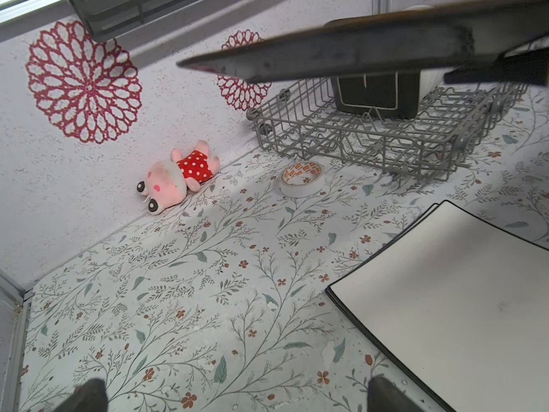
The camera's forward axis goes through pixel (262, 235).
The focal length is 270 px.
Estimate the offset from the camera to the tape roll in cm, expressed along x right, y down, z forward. 12.3, -10.9, 56.5
